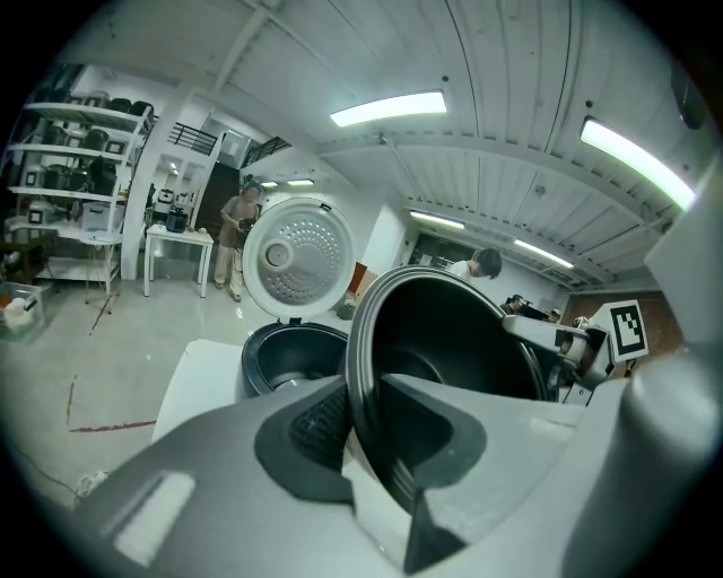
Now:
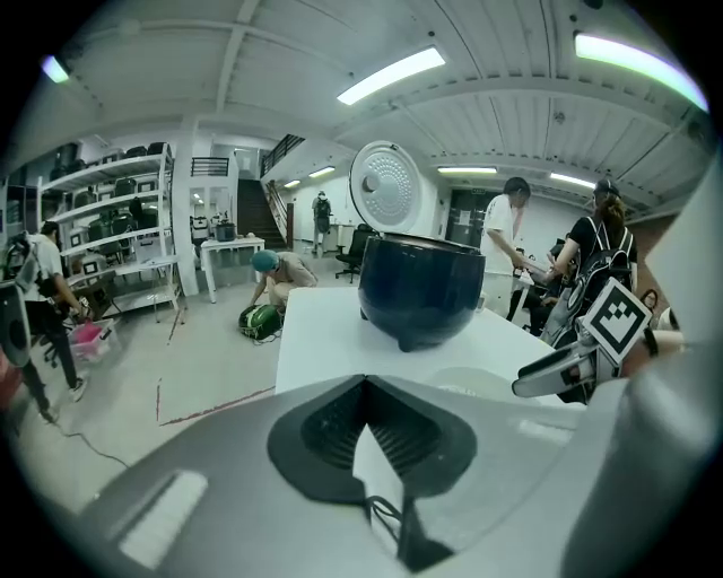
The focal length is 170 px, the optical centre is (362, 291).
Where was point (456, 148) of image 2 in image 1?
[433, 196]
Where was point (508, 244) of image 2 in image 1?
hidden
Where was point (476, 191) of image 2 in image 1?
[441, 240]
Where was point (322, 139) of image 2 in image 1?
[308, 151]
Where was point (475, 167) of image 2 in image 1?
[445, 219]
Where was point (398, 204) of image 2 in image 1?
[316, 280]
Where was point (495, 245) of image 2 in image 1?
hidden
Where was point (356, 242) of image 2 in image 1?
hidden
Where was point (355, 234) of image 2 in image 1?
hidden
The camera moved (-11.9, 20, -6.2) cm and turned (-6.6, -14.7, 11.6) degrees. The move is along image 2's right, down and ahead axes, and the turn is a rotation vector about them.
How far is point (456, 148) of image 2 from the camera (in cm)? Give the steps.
Match in image 1: (433, 196)
Lens distortion: too large to triangulate
Depth ~ 251.3 cm
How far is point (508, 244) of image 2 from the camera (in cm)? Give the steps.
Match in image 1: hidden, so can't triangulate
Depth ~ 103.1 cm
